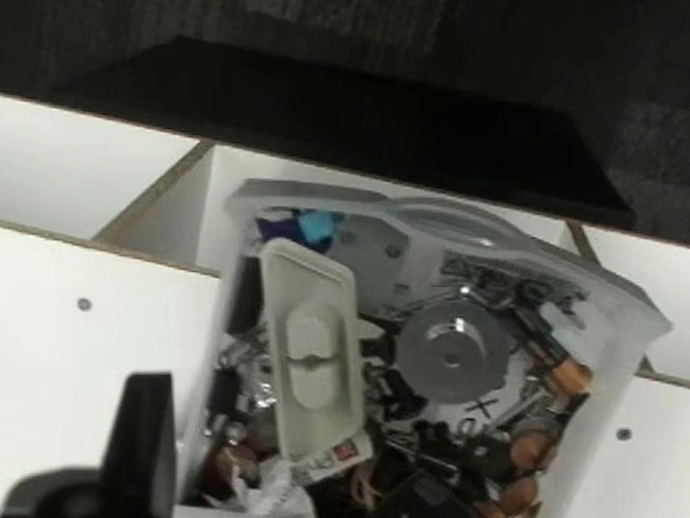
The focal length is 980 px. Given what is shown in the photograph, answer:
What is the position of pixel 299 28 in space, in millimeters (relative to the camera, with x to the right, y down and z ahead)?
(-60, -289, 1265)

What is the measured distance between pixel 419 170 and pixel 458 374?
0.45 m

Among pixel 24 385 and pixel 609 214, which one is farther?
pixel 609 214

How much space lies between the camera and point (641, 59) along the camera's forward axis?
4.060 ft

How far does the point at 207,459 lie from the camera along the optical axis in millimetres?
400

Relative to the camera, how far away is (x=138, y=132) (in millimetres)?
810

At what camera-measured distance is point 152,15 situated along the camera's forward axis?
1.28 meters

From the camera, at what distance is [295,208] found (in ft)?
1.22

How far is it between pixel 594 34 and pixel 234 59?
434mm

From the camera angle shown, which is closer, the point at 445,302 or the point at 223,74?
the point at 445,302

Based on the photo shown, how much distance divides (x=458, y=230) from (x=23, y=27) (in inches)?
43.17

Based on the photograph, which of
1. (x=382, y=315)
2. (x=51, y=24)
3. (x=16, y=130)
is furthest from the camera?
(x=51, y=24)

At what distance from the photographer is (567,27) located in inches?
48.63

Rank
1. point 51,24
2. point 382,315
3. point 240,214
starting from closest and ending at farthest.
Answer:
1. point 240,214
2. point 382,315
3. point 51,24

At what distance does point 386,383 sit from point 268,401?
4.9 centimetres

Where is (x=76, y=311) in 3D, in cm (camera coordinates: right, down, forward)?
(-14.9, 2.9, 53.3)

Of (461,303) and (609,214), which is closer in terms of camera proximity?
(461,303)

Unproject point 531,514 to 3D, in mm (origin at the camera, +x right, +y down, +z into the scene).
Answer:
(76, 106, 404)

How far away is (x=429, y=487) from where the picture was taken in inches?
15.76

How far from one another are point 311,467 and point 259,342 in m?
0.06

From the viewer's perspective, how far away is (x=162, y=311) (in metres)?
0.53

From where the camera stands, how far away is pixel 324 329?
0.37 metres

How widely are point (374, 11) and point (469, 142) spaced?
1.133 feet
